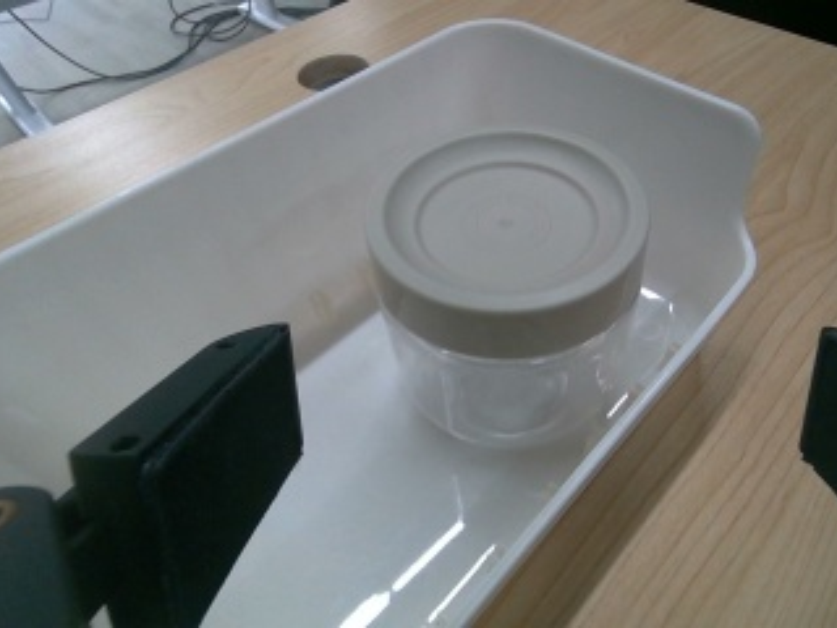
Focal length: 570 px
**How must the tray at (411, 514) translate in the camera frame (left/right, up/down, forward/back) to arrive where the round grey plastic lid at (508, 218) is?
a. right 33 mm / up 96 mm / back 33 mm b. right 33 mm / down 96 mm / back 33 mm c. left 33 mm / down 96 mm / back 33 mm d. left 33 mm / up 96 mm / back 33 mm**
a

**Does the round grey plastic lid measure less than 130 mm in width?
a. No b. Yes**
b

